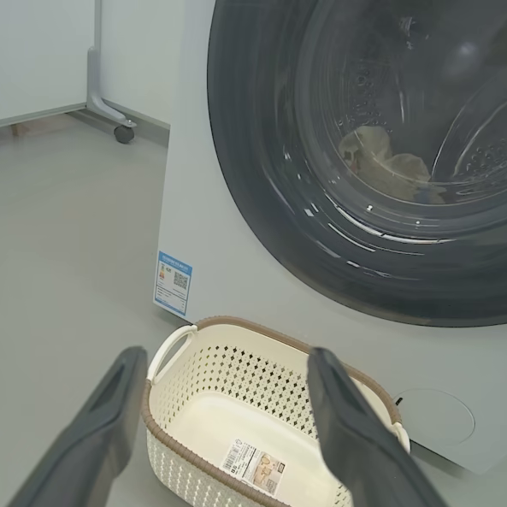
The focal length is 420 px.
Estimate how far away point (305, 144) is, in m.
0.495
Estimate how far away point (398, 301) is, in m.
0.479
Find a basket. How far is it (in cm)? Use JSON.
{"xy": [232, 434], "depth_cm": 61.4}
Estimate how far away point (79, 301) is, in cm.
78.6
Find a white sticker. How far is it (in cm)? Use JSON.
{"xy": [250, 464], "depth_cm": 58.1}
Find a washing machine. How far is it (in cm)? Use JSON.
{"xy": [471, 169], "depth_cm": 45.6}
